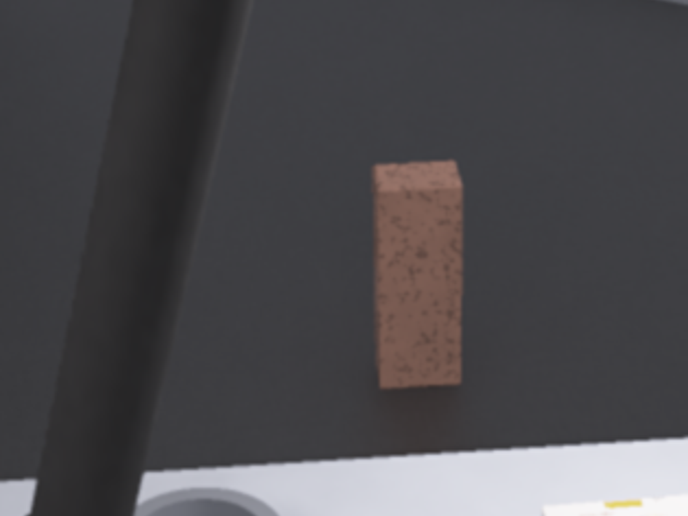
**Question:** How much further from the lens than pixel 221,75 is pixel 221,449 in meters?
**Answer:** 1.96

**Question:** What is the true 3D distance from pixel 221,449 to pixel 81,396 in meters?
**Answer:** 1.90

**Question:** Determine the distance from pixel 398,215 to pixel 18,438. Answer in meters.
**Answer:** 0.59

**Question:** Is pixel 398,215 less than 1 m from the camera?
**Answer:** No

